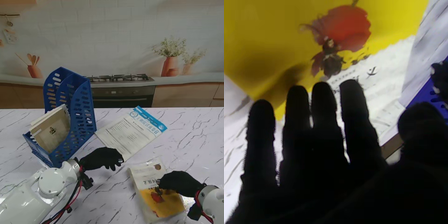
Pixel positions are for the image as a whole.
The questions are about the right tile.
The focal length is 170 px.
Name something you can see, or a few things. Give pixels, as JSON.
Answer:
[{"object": "cover", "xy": [344, 23]}]

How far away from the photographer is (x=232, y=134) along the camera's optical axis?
126mm

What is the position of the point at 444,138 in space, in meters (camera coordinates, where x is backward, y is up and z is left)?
(-0.067, -0.010, -0.039)

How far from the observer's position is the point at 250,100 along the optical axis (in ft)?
0.398

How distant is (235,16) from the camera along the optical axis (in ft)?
0.274

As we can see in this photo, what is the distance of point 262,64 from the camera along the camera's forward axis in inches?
4.41

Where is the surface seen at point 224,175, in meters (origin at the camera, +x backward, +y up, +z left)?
(-0.145, -0.060, 0.105)

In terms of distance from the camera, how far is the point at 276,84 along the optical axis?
130 millimetres

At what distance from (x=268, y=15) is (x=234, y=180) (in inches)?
6.18

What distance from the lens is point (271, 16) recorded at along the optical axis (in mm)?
98

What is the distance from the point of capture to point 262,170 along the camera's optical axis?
0.252 feet

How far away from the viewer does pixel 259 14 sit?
0.092 metres

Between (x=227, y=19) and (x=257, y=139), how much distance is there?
0.066m

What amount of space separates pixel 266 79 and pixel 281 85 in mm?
17
